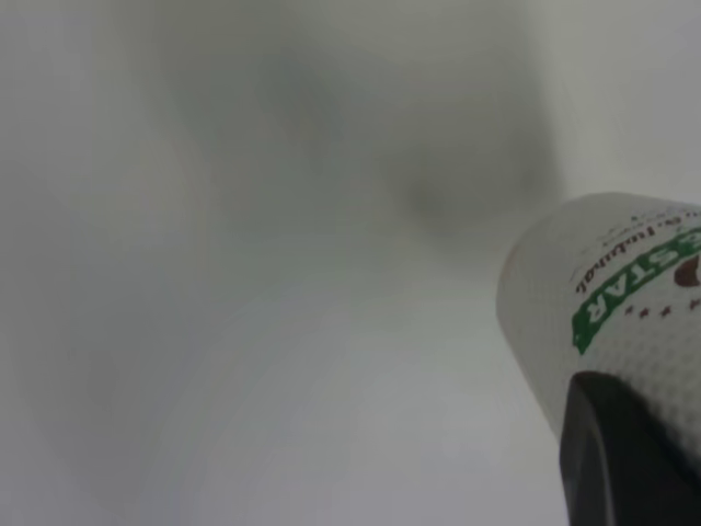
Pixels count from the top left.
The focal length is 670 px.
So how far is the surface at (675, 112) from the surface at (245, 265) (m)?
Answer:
Close to 0.170 m.
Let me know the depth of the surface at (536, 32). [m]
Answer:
The depth is 0.241 m.
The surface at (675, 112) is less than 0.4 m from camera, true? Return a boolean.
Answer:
True
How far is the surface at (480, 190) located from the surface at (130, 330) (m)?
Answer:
I'd say 0.141 m.
